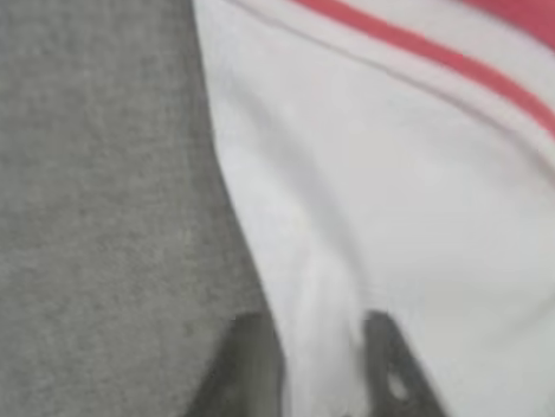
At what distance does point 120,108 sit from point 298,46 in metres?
0.04

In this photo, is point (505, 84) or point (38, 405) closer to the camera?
point (38, 405)

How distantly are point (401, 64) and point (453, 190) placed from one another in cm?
2.8

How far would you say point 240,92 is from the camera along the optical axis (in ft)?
0.35

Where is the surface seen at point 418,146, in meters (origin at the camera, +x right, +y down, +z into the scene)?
(0.029, -0.013, 0.121)

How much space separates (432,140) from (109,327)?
0.07 m

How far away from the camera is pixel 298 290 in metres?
0.11

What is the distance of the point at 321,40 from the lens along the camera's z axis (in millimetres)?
114

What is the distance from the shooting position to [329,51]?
4.54 inches

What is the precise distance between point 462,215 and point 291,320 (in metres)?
0.04

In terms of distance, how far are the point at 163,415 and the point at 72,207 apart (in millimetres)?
44

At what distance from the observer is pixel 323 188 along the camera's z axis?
11.2 cm

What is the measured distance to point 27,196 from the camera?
0.331 ft

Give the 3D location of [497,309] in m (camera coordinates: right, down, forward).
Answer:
(0.050, 0.023, 0.126)

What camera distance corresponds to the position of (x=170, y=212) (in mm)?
112

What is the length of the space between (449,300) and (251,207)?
4.7 centimetres

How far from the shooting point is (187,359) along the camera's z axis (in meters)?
0.12

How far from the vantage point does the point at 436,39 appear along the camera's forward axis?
120mm

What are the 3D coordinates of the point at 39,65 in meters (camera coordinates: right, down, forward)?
(-0.039, -0.023, 0.101)
